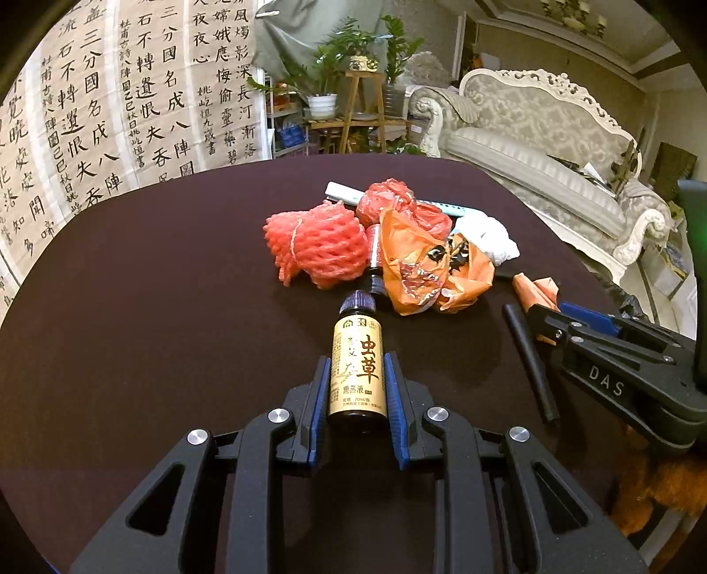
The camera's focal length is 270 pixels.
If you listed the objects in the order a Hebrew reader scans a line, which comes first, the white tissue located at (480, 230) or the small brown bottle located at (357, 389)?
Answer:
the white tissue
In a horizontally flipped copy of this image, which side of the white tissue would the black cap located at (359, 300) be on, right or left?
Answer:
right
